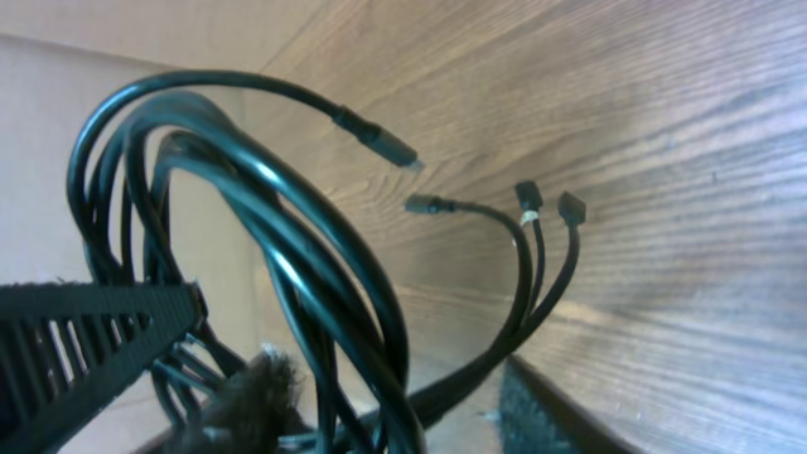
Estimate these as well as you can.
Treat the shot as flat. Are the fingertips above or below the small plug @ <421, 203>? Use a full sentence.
In the shot, the fingertips are below the small plug @ <421, 203>.

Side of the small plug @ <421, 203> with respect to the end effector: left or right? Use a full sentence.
Compared with the jaws, the small plug @ <421, 203> is off to the right.

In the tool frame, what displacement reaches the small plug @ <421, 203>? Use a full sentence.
Using the gripper's own axes, the move from the fingertips to the small plug @ <421, 203> is 2.0 cm to the right, 8.3 cm down and 31.8 cm forward.

